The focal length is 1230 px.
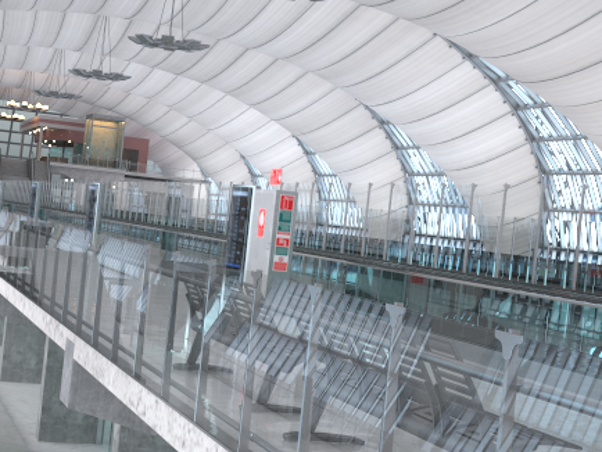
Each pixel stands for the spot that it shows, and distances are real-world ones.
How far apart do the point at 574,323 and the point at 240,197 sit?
26.4ft

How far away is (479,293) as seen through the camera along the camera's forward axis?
1443 centimetres

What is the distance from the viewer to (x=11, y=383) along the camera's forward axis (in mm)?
41604

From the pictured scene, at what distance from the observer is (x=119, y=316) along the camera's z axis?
1047cm

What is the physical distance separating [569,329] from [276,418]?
6754mm

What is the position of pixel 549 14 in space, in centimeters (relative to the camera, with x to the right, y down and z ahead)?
(1014, -864, 5065)

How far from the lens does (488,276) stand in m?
17.4

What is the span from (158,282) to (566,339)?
16.7 feet

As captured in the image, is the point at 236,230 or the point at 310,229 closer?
the point at 236,230

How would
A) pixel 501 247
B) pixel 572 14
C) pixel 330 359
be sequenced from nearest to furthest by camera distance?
pixel 330 359 → pixel 501 247 → pixel 572 14

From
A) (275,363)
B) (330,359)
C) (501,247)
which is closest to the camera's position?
(330,359)

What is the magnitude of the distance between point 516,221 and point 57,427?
19.0 metres

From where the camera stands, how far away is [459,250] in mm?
18301

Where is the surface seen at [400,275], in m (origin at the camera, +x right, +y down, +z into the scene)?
(1.32, 0.66, 16.53)

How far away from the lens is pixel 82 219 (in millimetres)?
40819

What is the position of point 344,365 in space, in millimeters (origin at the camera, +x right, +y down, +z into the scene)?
(197, 635, 5641)

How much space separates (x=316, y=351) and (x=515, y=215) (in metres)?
11.3

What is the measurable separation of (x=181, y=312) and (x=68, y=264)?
509 centimetres

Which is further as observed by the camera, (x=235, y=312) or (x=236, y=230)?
(x=236, y=230)

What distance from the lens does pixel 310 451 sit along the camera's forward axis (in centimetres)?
595

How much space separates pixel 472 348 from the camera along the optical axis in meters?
4.52

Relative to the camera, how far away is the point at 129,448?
2298cm

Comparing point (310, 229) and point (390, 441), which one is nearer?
point (390, 441)
